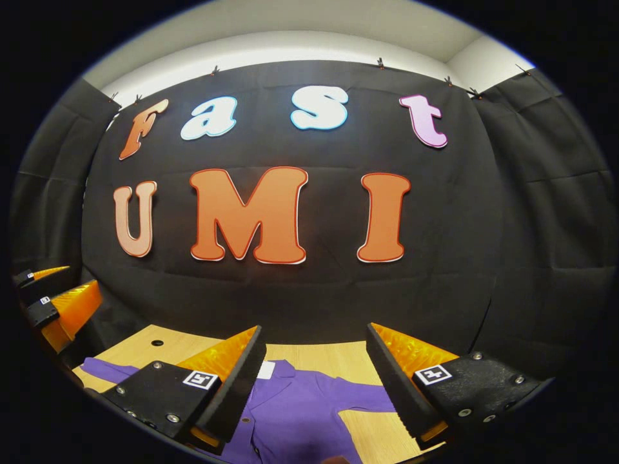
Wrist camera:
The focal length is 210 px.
Operator: Give the 3D distance separating the surface at (217, 182) and the surface at (322, 247). Answer in centimetres. Answer in JSON.
Robot: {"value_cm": 38.5}
Operator: the depth at the surface at (264, 113)? Answer in centimetres. Answer in JSON.
Robot: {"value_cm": 56.7}
Operator: Depth reading at the surface at (217, 182)? Answer in centimetres. Answer in JSON.
Robot: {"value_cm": 56.7}
Operator: is the camera less than 30cm away from the surface at (322, 247)
Answer in JSON.
Robot: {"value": false}
